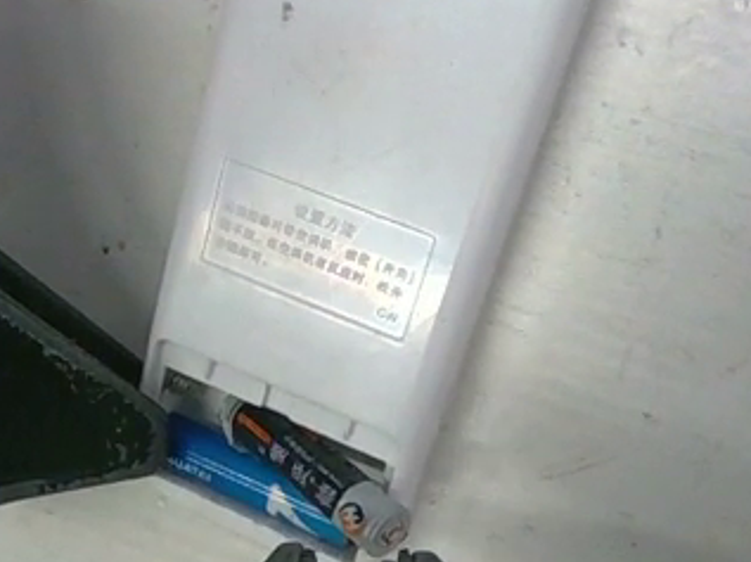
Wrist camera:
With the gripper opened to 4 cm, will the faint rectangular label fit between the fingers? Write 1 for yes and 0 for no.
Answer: 1
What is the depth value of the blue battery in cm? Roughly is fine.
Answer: 19
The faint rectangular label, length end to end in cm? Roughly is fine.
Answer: 4
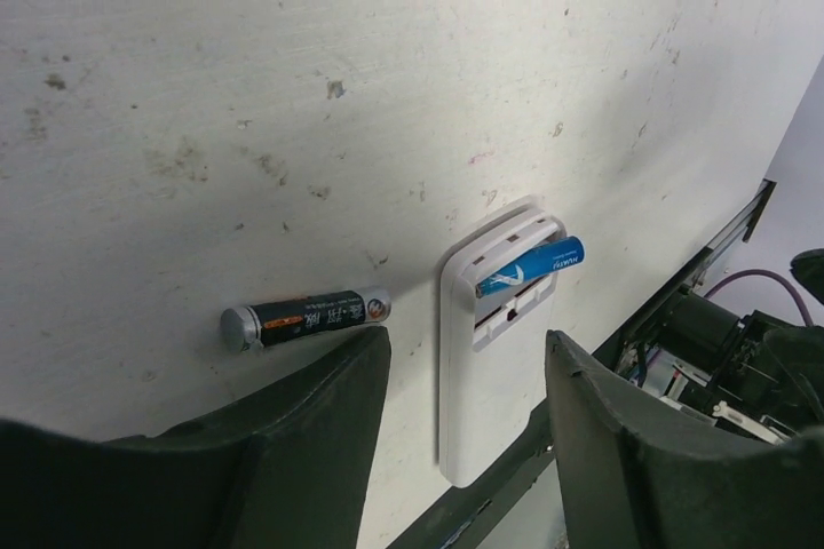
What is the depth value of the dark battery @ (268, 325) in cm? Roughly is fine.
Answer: 11
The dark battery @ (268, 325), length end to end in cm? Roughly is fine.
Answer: 4
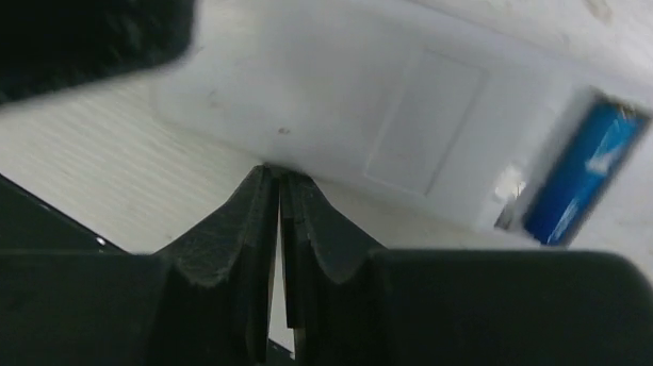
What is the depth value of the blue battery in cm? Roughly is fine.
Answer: 12
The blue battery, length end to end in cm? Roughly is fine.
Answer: 4
